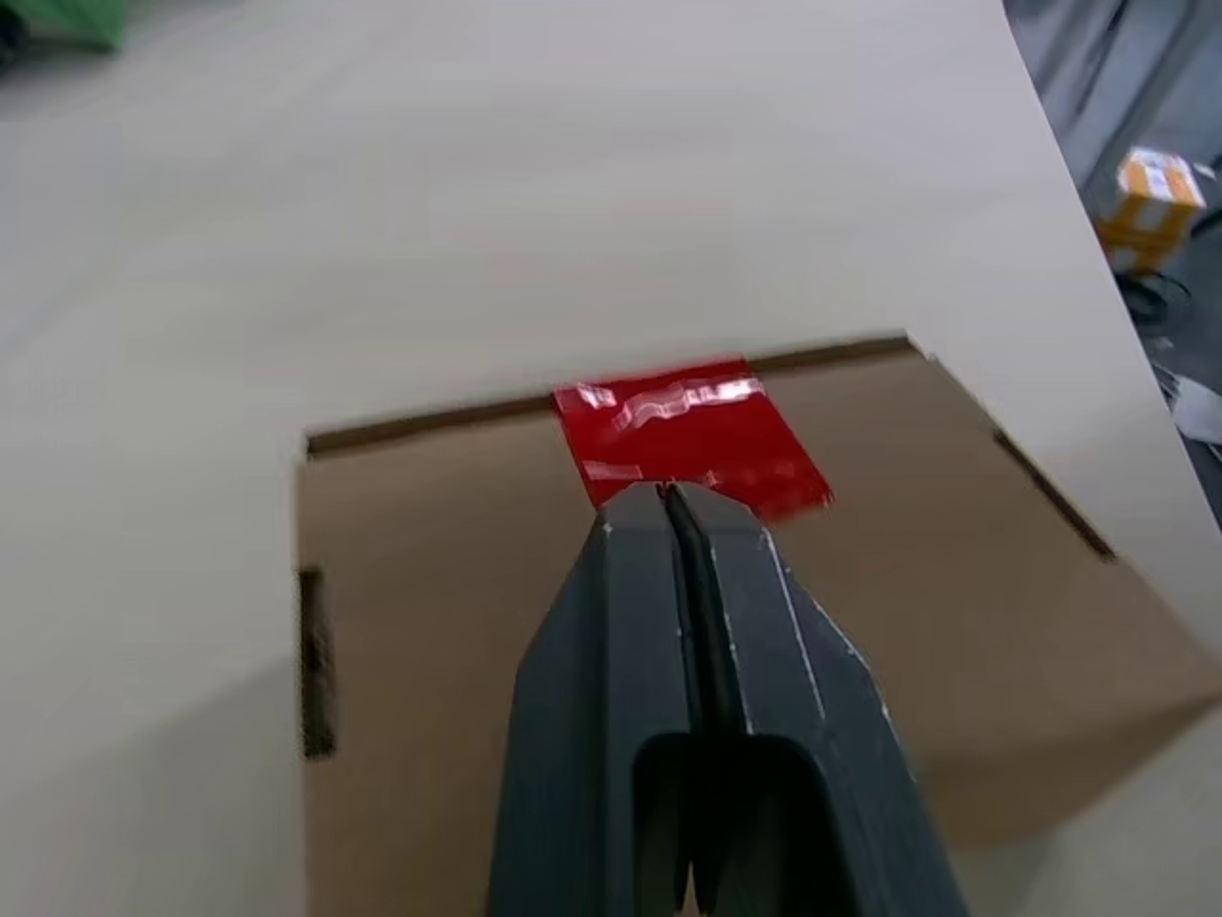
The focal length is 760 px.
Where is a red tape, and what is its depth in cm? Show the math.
Position in the image: (686, 436)
Endpoints: (579, 469), (792, 434)
Size in the image = √((792 − 579)² + (469 − 434)²) = 216 px
Actual size ≈ 4.1 cm
Distance = focal length × actual size / size in the image = 760 × 4.1 / 216 = 14.4 cm
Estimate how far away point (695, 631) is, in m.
0.066
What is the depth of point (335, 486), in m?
0.123
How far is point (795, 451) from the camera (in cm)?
14.1
